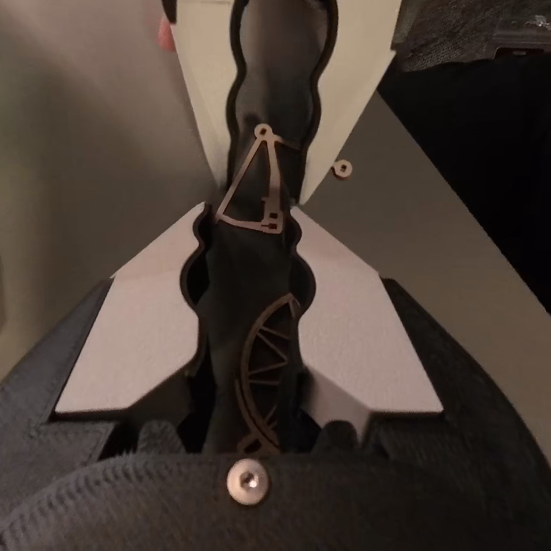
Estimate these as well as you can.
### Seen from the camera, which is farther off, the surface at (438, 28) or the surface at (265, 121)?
surface at (438, 28)

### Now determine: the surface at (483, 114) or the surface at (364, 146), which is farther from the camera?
surface at (483, 114)

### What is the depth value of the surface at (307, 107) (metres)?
0.161

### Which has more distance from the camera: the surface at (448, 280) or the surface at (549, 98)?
surface at (549, 98)

